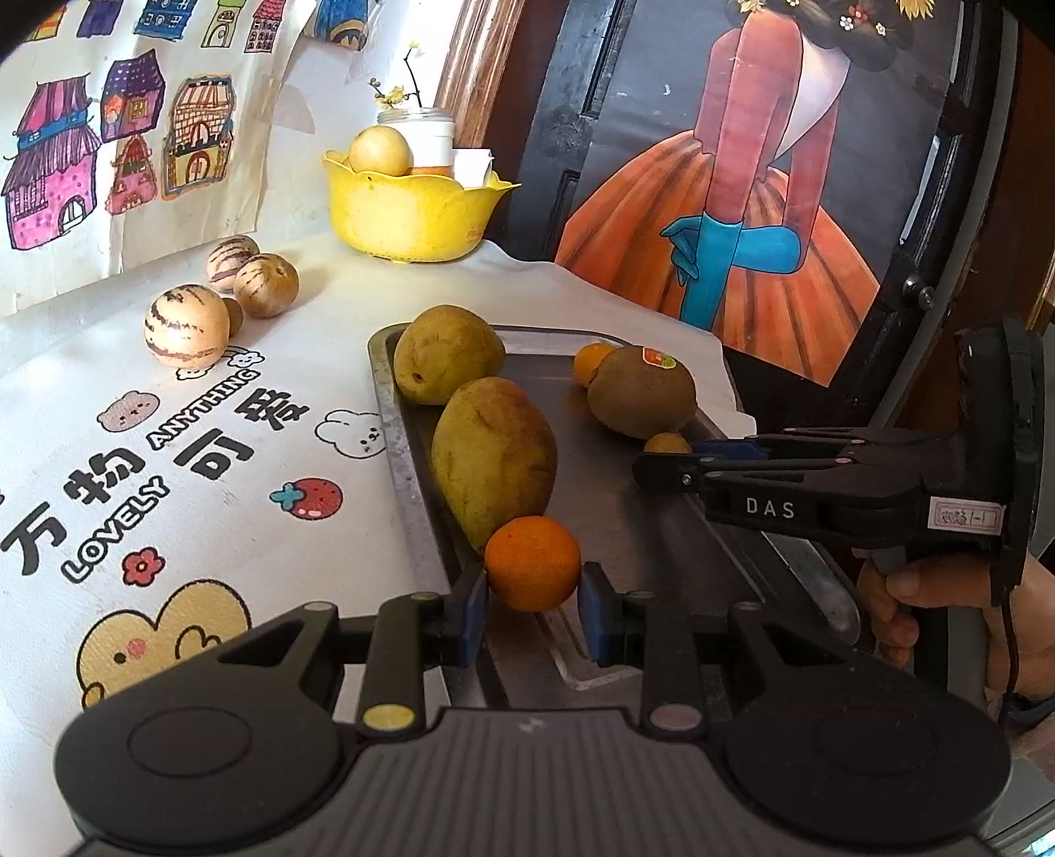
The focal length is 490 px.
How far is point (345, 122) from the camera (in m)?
0.43
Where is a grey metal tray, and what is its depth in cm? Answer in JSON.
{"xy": [653, 542], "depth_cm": 22.2}
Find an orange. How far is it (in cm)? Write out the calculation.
Pixel: (533, 558)
Edge pixels: (532, 516), (532, 611)
Apparent size = 611 - 516 = 95 px
Physical size ≈ 2.9 cm
Depth = focal length · physical size / apparent size = 490 · 2.9 / 95 = 15.0 cm
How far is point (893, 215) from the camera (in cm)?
62.5
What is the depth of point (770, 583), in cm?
21.5
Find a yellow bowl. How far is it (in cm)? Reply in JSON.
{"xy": [404, 218], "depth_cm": 40.3}
